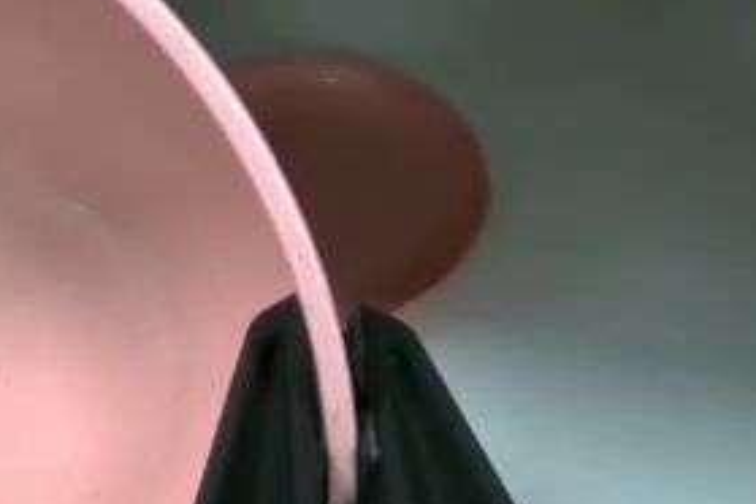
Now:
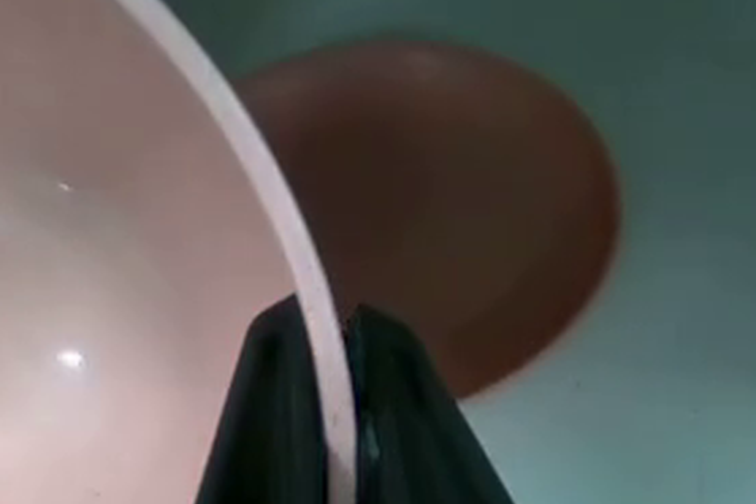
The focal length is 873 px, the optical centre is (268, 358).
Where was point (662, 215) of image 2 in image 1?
[514, 208]
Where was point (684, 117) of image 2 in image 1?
[541, 139]
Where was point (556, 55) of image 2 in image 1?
[455, 80]
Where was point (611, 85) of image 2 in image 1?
[492, 108]
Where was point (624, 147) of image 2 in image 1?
[494, 155]
